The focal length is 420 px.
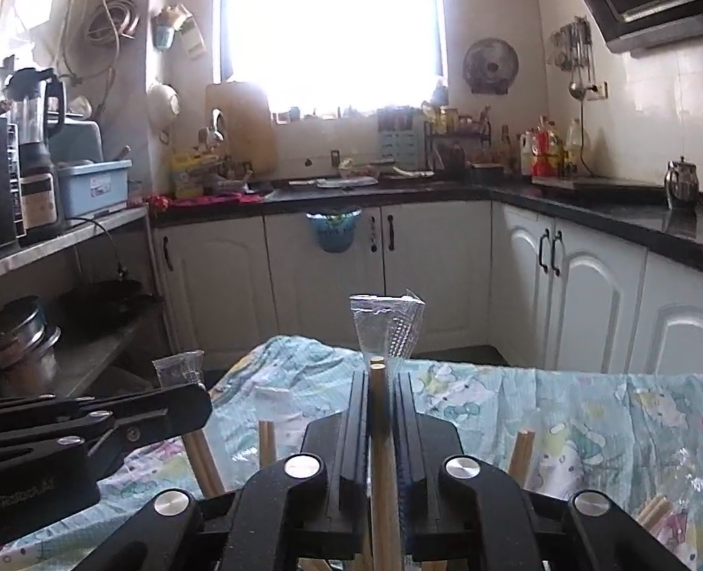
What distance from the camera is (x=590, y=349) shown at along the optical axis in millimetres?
913

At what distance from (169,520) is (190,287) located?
152.2cm

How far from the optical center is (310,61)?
182.6 centimetres

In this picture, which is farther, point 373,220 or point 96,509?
point 373,220

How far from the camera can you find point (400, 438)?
0.10 m

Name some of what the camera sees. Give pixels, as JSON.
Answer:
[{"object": "clear plastic sleeve", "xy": [386, 324]}]

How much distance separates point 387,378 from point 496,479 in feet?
0.16

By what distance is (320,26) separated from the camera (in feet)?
5.86

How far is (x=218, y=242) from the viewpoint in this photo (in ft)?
4.72

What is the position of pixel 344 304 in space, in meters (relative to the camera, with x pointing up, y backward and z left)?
(-0.071, -1.532, 0.025)

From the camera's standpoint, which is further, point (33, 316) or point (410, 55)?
point (410, 55)

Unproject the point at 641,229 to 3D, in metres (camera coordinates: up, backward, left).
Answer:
(0.108, -0.658, -0.550)

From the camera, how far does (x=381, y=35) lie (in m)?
1.80

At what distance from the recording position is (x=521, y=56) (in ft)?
5.77

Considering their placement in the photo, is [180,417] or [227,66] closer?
[180,417]

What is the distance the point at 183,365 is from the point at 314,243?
4.252ft

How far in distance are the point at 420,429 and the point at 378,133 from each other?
1934 mm

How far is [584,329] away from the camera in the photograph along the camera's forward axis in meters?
0.94
